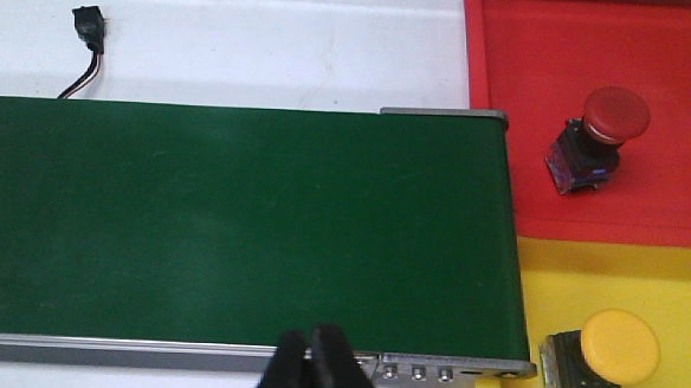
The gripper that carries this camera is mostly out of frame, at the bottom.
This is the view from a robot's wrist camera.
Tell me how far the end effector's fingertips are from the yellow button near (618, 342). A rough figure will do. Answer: approximately 9 inches
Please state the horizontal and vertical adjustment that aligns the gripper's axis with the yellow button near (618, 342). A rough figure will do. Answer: right: 6 inches, down: 4 inches
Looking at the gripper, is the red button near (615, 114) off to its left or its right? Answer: right
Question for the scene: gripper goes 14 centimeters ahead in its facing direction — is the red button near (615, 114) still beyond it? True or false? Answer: true
